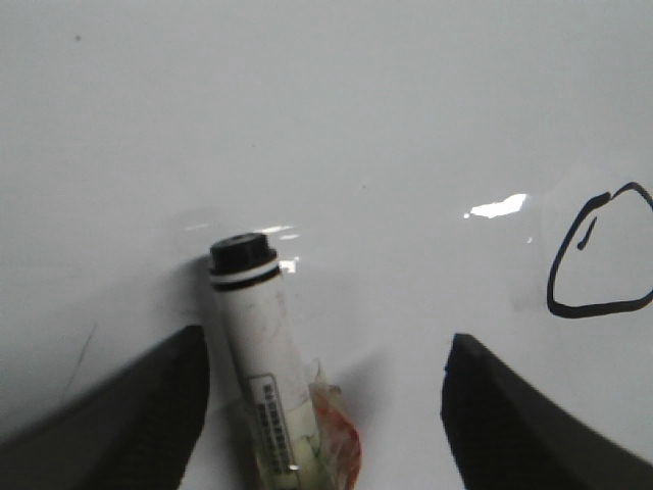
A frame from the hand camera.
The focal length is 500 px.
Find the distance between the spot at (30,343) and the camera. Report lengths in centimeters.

~9.8cm.

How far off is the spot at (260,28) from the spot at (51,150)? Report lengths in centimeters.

~5.3cm.

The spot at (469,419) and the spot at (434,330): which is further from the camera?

The spot at (434,330).

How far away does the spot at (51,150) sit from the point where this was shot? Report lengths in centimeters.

~9.6cm.

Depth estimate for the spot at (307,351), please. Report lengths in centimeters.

~12.5cm.

